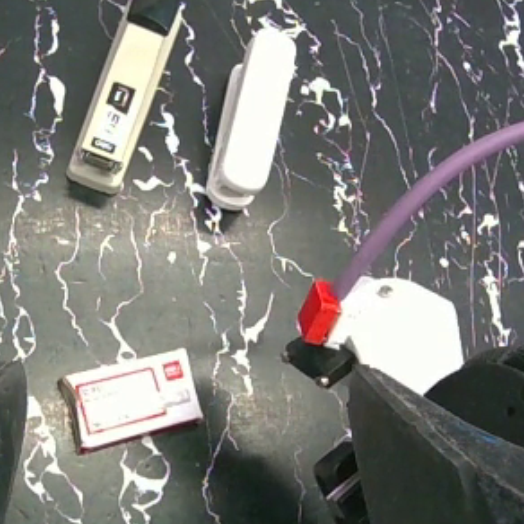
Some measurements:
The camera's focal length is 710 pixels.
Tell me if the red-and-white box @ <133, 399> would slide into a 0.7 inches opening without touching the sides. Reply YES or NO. NO
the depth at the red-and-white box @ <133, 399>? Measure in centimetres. About 36.7 centimetres
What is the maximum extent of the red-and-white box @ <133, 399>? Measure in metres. About 0.065 metres
